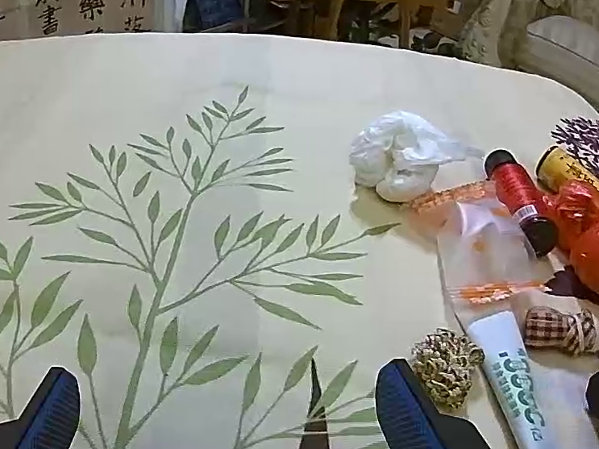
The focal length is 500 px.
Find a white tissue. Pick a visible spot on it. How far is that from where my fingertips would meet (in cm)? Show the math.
Where the fingertips would meet: pixel (225, 377), depth ~ 13.1 cm
White tissue: pixel (397, 155), depth ~ 21.2 cm
Ahead = object depth - fingertip depth = 21.2 - 13.1 = 8.1 cm
Right of the fingertips ~ 7.7 cm
Down from the fingertips ~ -7.7 cm
Total distance = sqrt(ahead**2 + right**2 + down**2) = sqrt(8.1**2 + 7.7**2 + (-7.7)**2) = 13.6 cm
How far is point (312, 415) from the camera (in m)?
0.149
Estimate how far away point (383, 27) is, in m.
1.219
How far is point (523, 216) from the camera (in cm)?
19.6
